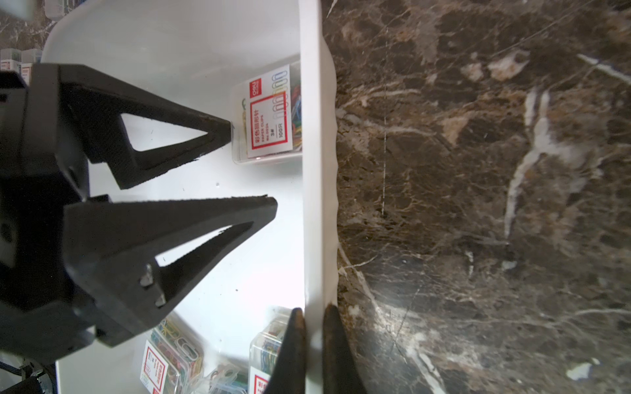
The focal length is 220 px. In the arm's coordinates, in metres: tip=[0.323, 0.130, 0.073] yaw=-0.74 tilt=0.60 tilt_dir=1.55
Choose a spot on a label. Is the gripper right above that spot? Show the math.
Label: at (154, 363)
Where the gripper would land: (353, 272)
Gap right in the image: about -0.186 m
Gap up in the image: about -0.103 m
Image right, in the arm's axes = (cos(yaw), sin(yaw)) = (cos(-0.74), sin(-0.74)) = (0.738, -0.674)
Image up, in the arm's axes = (-sin(yaw), cos(yaw)) = (0.674, 0.738)
Move = gap right * image right + gap up * image up = -0.186 * (0.738, -0.674) + (-0.103) * (0.674, 0.738) = (-0.207, 0.049) m
New position = tip + move = (0.323, 0.130) + (-0.207, 0.049) = (0.116, 0.179) m
Length of the move = sqrt((-0.207)^2 + 0.049^2) = 0.213 m
Lined up (within 0.02 m)? 0.213 >= 0.02, so no
